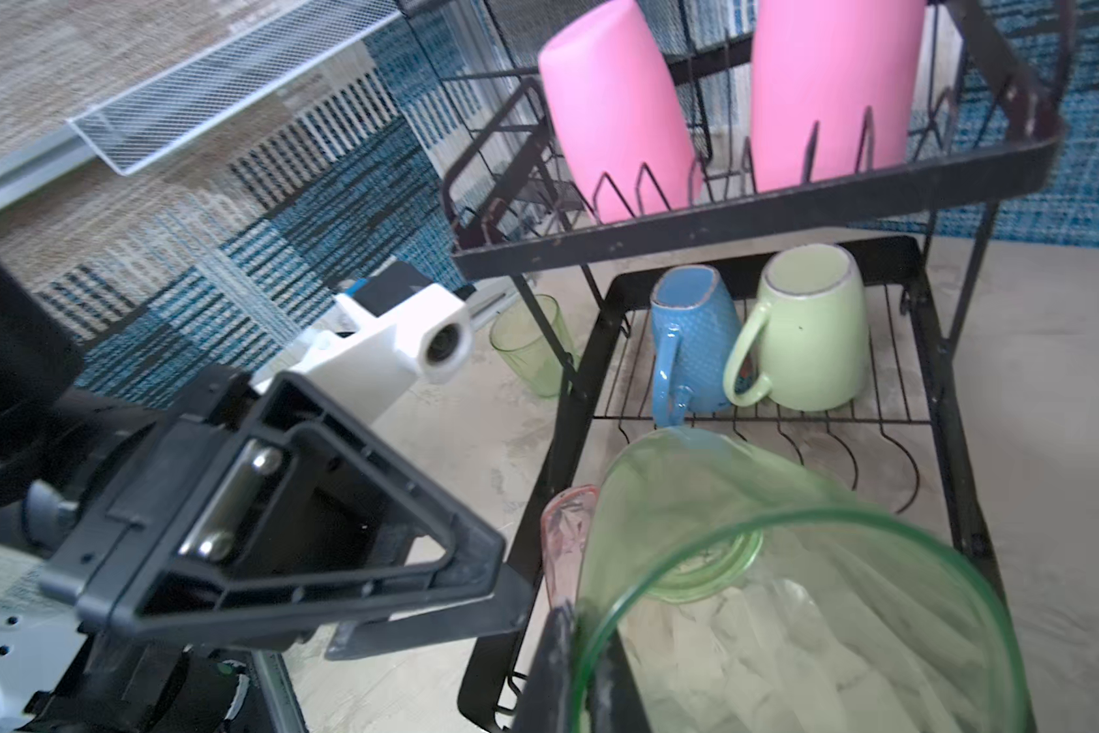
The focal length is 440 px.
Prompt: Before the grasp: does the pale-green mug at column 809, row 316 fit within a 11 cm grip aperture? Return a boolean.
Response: True

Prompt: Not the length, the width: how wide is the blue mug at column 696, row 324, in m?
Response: 0.063 m

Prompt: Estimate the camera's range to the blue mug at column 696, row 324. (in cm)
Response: 34.2 cm

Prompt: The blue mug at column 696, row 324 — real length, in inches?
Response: 4.7 in

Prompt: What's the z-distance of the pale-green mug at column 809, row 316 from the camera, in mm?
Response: 305 mm

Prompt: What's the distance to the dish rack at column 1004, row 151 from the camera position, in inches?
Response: 5.9 in

